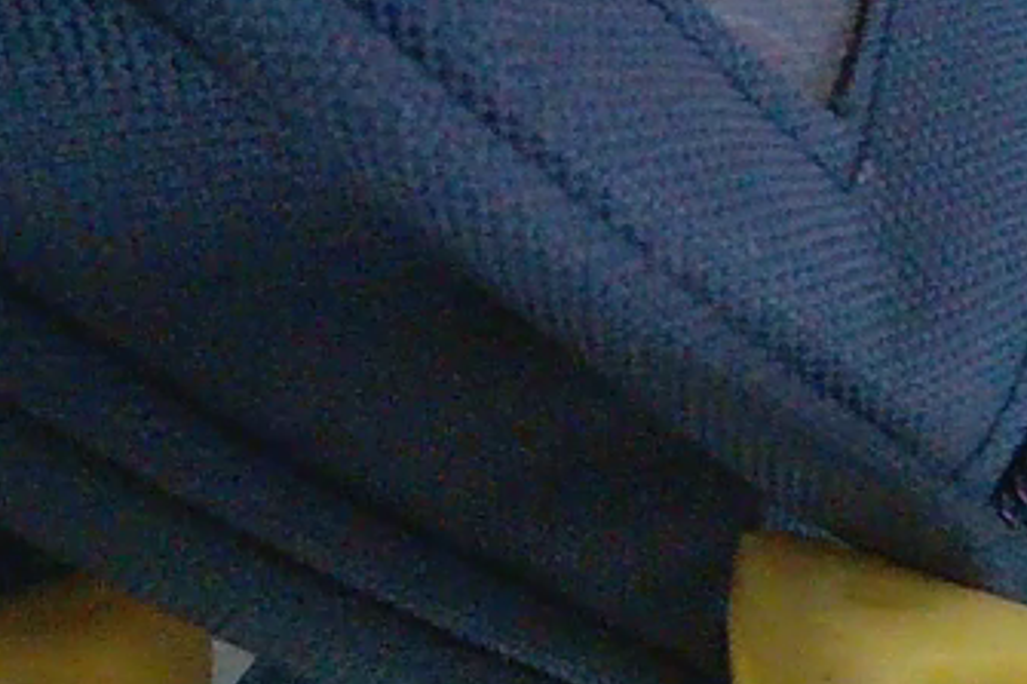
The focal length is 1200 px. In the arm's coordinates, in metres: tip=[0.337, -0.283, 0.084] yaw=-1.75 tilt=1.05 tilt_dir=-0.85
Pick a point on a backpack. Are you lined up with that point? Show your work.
Backpack: at (347, 47)
Spot straight below the gripper: (471, 601)
Offset right in the picture: about -0.028 m
Offset up in the picture: about 0.033 m
Picture right, in the arm's axes = (cos(yaw), sin(yaw)) = (cos(-1.75), sin(-1.75)) = (-0.178, -0.984)
Picture up, in the arm's axes = (-sin(yaw), cos(yaw)) = (0.984, -0.178)
Move = offset right * picture right + offset up * picture up = -0.028 * (-0.178, -0.984) + 0.033 * (0.984, -0.178) = (0.037, 0.022) m
New position = tip + move = (0.337, -0.283) + (0.037, 0.022) = (0.374, -0.261) m
Length of the move = sqrt(0.037^2 + 0.022^2) = 0.043 m
Lined up (within 0.02 m)? 0.043 >= 0.02, so no
